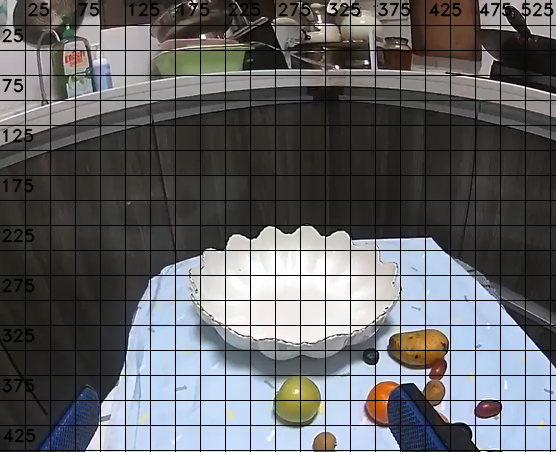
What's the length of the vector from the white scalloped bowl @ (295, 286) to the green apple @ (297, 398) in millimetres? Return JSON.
{"answer_mm": 246}
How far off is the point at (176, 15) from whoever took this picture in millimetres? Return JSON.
{"answer_mm": 859}
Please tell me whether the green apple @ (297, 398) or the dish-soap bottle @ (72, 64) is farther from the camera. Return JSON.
{"answer": "dish-soap bottle"}
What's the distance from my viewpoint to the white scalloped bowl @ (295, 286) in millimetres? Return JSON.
{"answer_mm": 537}
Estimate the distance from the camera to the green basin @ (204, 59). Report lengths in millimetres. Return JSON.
{"answer_mm": 893}
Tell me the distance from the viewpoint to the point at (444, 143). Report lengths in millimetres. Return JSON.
{"answer_mm": 626}
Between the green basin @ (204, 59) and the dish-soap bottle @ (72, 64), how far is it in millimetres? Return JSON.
{"answer_mm": 375}
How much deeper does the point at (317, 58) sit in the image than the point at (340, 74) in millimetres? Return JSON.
{"answer_mm": 491}
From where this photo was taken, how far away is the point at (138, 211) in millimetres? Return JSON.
{"answer_mm": 603}
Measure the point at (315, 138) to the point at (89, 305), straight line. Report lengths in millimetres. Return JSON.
{"answer_mm": 630}
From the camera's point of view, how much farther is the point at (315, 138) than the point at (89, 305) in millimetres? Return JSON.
{"answer_mm": 260}
